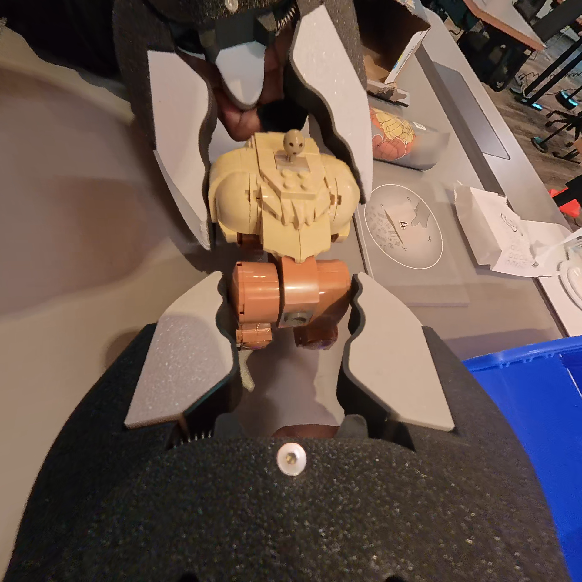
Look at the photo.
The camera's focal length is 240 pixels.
Input: what's the real distance the spot at pixel [522, 112] to the spot at pixel [546, 123]
Tell me briefly.
Output: Around 17.3 inches, point to point.
Input: what's the real distance the spot at pixel [290, 116] to the spot at pixel [513, 60]
Tell me briefly.
Output: Around 120.6 inches, point to point.
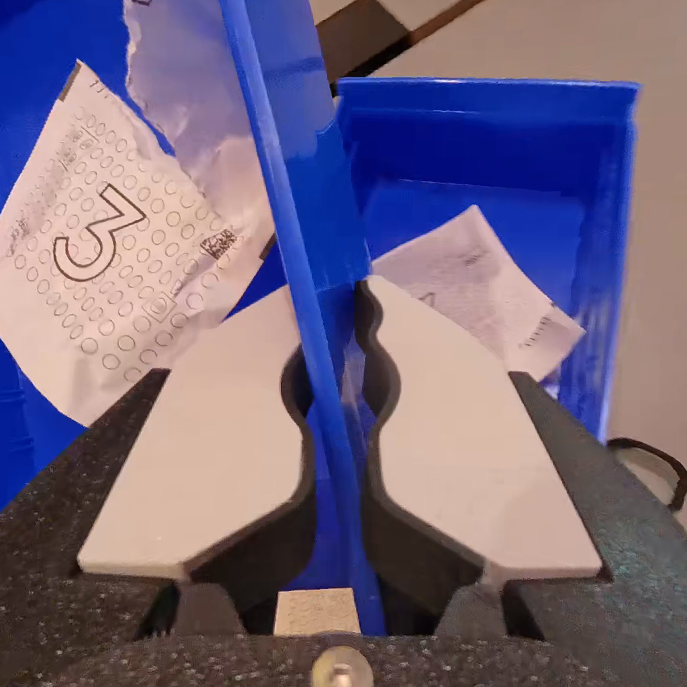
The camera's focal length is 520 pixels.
Input: what's the real distance the spot at pixel [355, 404] to the spot at pixel [379, 484]
Tell me briefly.
Output: Around 1.7 inches, point to point.
Input: what's the real distance the spot at pixel [6, 217] to the spot at pixel [111, 127]
Tell me briefly.
Output: Around 2.4 inches, point to point.
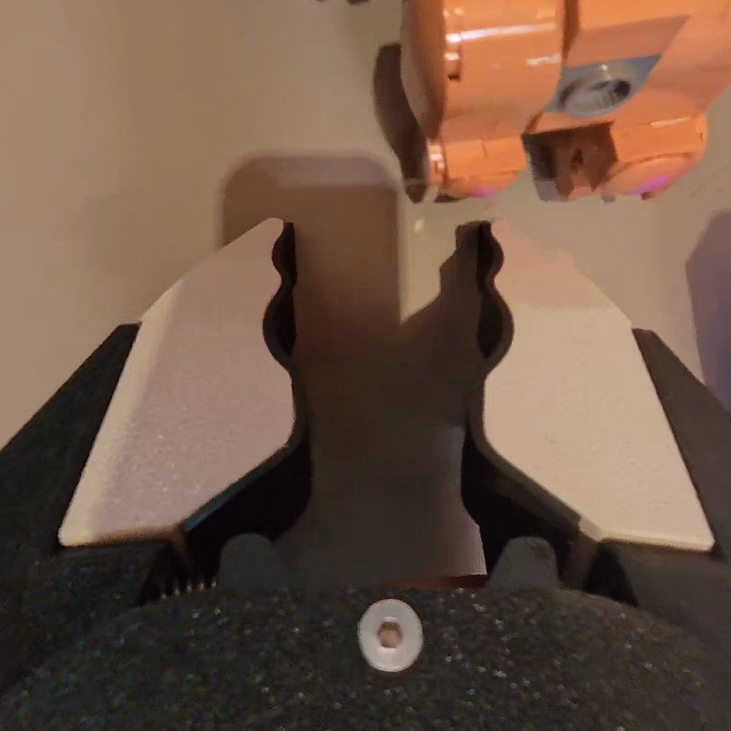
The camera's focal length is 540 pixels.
Input: what's the real distance the spot at pixel [260, 83] to the spot at pixel [466, 559]
Tell me briefly.
Output: Around 5.5 inches, point to point.
Input: what's the real distance the spot at pixel [404, 430] to the spot at pixel [33, 554]
Tell me briefly.
Output: Around 3.8 inches, point to point.
